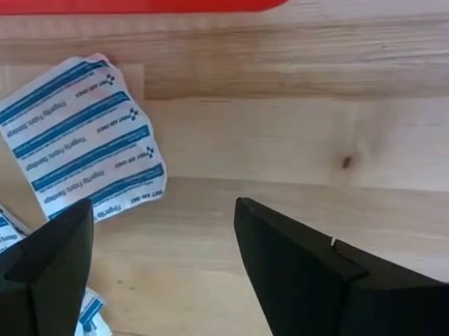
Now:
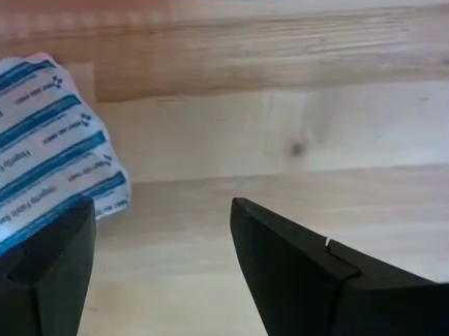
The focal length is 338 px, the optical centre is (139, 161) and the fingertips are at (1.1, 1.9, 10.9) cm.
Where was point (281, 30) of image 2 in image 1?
[334, 36]
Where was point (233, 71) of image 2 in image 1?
[277, 77]
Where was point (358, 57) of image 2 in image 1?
[425, 67]
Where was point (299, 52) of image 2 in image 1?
[354, 59]
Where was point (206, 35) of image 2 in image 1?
[250, 41]
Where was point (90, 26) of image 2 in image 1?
[144, 32]
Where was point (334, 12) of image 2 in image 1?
[399, 18]
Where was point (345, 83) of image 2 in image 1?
[408, 95]
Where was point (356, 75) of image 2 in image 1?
[423, 87]
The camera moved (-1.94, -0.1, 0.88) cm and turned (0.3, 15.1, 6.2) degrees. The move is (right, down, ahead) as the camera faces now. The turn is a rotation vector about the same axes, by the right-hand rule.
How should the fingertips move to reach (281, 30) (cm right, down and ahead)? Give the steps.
Same point in image 1: (334, 36)
Lens distortion: small
Without the rotation = (334, 36) rotated by (-0.3, -15.1, -6.2) degrees = (216, 37)
Shift in x = 216 - 281 = -65 px
Pixels from centre = 216 - 139 = 77 px
Depth = (focal length × move right - pixels from centre × move ahead) / shift = (338 × (-1.94) - 77 × 0.88) / (-65) = (-655.72 - 67.76) / (-65) = -723.48 / (-65) = 11.1 cm
Right of the camera = (x - centre x) × depth / focal length = (281 - 139) × 11.1 / 338 = 4.7 cm
Down from the camera = (y - centre y) × depth / focal length = (30 - 161) × 11.1 / 338 = -4.3 cm
From the fingertips = (right, down, depth) - fingertips = (4.7, -4.3, 11.1) - (1.1, 1.9, 10.9) = (3.6, -6.2, 0.2) cm
Is that point where the fingertips would close? no
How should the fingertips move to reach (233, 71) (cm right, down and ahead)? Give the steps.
Same point in image 1: (277, 77)
Lens distortion: small
Without the rotation = (277, 77) rotated by (-0.3, -15.1, -6.2) degrees = (172, 75)
Shift in x = 172 - 233 = -61 px
Pixels from centre = 172 - 139 = 33 px
Depth = (focal length × move right - pixels from centre × move ahead) / shift = (338 × (-1.94) - 33 × 0.88) / (-61) = (-655.72 - 29.04) / (-61) = -684.76 / (-61) = 11.2 cm
Right of the camera = (x - centre x) × depth / focal length = (233 - 139) × 11.2 / 338 = 3.1 cm
Down from the camera = (y - centre y) × depth / focal length = (71 - 161) × 11.2 / 338 = -3.0 cm
From the fingertips = (right, down, depth) - fingertips = (3.1, -3.0, 11.2) - (1.1, 1.9, 10.9) = (2.0, -4.9, 0.3) cm
Is that point where the fingertips would close? no
